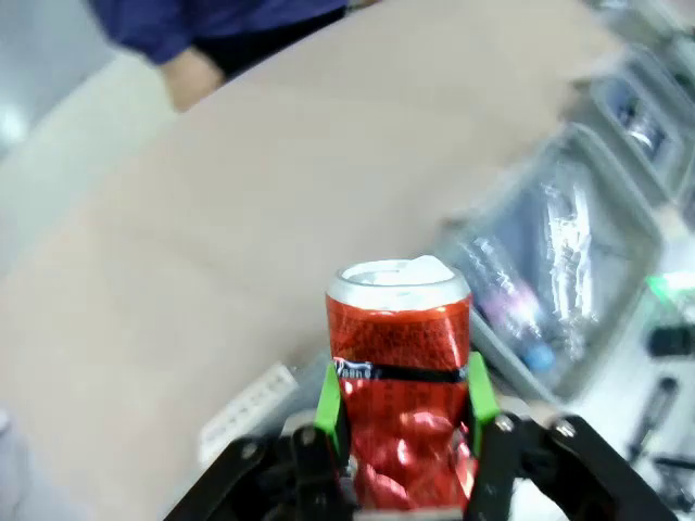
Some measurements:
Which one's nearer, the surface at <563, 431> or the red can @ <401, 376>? surface at <563, 431>
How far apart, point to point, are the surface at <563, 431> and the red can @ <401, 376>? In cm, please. 5.3
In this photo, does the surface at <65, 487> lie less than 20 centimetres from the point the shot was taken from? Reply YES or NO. NO.
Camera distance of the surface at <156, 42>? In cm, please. 39.2
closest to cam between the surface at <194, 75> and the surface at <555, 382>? surface at <555, 382>
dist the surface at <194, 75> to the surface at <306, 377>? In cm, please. 43.7
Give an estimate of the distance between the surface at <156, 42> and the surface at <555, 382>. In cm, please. 63.1
